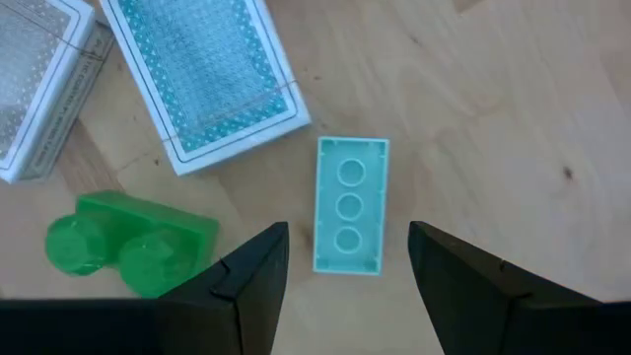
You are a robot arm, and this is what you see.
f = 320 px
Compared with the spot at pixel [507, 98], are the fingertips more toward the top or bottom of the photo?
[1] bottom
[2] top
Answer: 1
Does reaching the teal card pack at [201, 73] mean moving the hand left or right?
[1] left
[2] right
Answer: 1
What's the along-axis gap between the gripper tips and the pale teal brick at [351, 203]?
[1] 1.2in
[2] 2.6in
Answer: 1
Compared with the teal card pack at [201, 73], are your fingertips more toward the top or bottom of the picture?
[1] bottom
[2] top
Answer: 1
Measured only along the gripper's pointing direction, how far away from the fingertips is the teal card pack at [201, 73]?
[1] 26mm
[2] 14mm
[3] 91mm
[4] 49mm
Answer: 4
